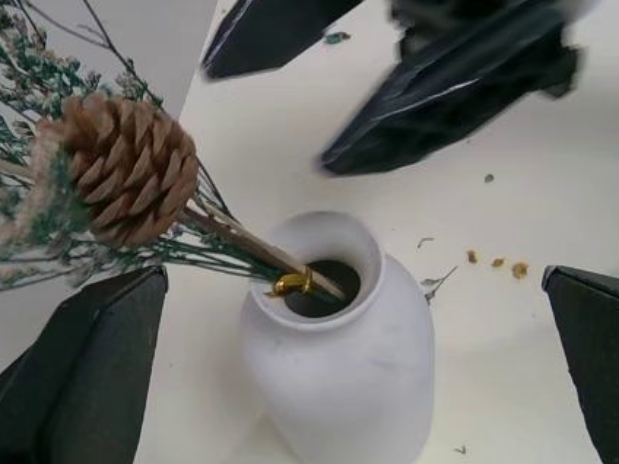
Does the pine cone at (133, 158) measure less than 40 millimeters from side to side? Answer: Yes
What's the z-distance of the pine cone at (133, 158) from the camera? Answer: 4.8 inches
